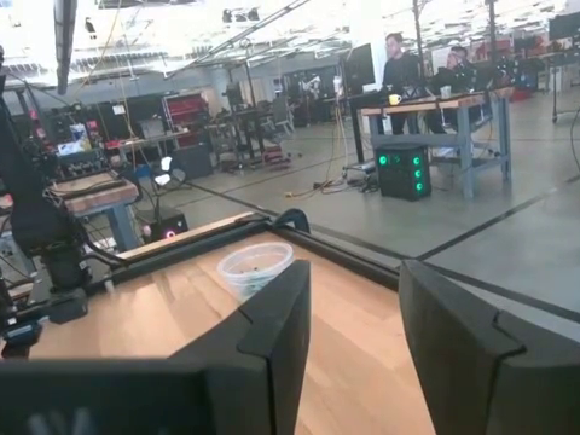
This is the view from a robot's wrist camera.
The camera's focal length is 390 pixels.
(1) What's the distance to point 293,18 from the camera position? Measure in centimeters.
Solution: 459.5cm.
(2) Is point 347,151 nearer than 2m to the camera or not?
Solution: Nope.
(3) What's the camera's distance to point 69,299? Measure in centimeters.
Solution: 63.2cm.
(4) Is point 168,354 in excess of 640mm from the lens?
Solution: Nope.
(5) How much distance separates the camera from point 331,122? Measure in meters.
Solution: 4.950m.
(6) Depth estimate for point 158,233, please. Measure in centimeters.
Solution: 277.8cm.
